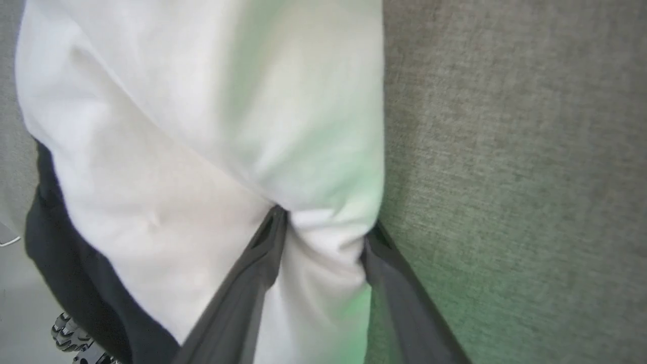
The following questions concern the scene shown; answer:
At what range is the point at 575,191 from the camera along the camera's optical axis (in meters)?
0.07

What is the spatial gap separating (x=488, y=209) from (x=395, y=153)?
1.34 inches

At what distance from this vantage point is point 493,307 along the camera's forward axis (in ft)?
0.26

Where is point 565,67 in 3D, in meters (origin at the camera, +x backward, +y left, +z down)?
(-0.068, -0.071, -0.032)

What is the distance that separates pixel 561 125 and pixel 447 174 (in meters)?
0.03

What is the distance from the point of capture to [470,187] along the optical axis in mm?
78

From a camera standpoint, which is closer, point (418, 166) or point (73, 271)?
point (418, 166)

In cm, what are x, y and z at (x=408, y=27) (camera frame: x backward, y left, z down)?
(-7.9, -2.8, -4.9)

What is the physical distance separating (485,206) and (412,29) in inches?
2.42

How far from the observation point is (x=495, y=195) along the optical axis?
0.08m

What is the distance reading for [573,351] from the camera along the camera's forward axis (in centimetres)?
7.2

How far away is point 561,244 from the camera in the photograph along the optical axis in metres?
0.07

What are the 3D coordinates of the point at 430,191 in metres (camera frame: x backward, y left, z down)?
(-0.083, -0.037, 0.004)

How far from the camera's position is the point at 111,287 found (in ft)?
0.39

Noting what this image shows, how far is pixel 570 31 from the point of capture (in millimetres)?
68

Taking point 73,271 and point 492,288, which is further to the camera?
point 73,271

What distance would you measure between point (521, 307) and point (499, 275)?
12 millimetres

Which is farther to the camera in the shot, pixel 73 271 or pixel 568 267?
pixel 73 271

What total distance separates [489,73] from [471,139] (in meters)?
0.02

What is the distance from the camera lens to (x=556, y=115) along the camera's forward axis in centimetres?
6.9

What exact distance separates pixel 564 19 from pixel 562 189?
0.05 meters
